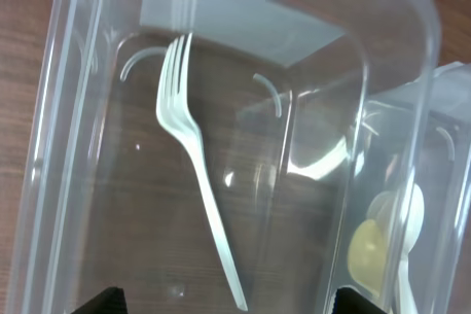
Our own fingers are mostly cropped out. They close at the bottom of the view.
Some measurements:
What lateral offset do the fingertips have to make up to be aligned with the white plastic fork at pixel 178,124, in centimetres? 3.2 to the left
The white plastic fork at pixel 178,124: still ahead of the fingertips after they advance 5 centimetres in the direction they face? Yep.
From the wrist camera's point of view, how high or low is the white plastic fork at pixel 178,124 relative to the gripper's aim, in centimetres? 1.8 up
